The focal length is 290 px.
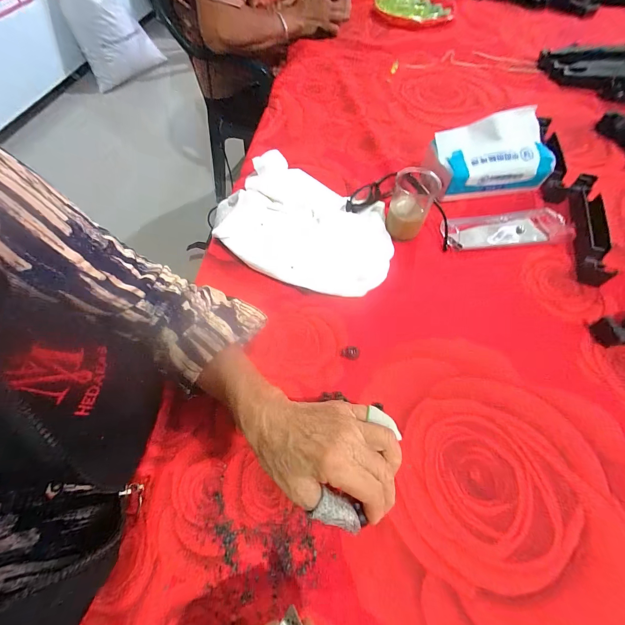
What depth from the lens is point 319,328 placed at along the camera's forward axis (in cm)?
34.1

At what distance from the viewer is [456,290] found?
1.198 feet

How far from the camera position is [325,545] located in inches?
9.56

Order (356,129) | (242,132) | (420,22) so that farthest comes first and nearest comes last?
(242,132) > (420,22) > (356,129)

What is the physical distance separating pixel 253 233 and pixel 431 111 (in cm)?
47.1

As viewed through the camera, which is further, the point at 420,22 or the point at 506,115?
the point at 420,22

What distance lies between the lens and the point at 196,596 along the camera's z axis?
0.723 feet

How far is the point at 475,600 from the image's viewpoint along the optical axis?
223mm

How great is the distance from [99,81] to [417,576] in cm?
226.0

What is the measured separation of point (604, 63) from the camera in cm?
58.8

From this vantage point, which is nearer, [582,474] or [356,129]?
[582,474]

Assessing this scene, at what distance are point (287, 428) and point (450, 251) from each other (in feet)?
1.032

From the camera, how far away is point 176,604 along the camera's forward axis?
217mm

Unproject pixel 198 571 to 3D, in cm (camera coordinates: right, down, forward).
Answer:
(-9.0, 20.4, 23.0)

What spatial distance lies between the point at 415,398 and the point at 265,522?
0.590ft

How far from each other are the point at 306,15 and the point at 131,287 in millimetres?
815

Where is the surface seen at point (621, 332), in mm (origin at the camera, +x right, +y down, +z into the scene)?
(324, 21, 306)

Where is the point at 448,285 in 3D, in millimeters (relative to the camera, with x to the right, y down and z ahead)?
(172, -34, 370)

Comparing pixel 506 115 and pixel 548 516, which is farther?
pixel 506 115

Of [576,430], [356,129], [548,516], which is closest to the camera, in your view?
[548,516]

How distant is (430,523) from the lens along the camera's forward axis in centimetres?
25.0

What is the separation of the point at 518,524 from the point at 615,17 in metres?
1.279

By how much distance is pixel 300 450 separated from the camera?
21.9 cm
